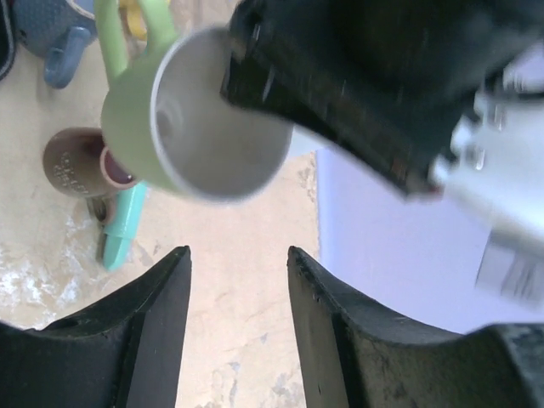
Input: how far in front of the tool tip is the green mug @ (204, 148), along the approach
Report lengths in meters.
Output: 0.086 m.
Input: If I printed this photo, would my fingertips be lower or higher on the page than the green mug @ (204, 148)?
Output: Lower.
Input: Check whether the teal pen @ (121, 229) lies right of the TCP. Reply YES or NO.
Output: NO.
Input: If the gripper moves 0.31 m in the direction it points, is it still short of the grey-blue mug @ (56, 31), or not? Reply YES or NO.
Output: NO.
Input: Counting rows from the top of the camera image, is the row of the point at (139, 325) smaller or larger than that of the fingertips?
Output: Larger.
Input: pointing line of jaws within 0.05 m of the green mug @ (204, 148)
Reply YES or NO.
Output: YES.
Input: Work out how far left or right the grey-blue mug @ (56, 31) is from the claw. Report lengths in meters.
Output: 0.141 m left.
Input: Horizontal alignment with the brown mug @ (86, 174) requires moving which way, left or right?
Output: Left.
